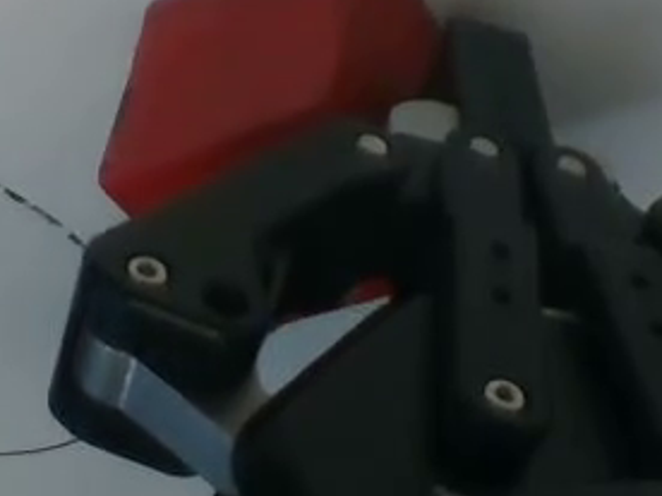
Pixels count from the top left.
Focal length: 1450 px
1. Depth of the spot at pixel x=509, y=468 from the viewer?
139 millimetres.
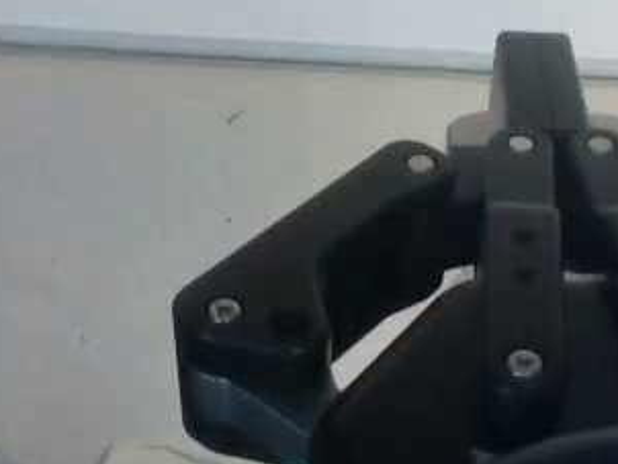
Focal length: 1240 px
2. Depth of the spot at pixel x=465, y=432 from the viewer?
136 millimetres.
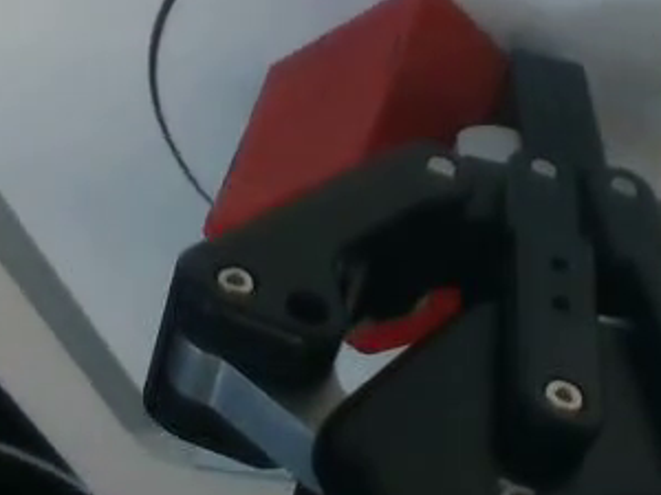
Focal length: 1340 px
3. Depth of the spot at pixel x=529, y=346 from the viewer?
147 millimetres.
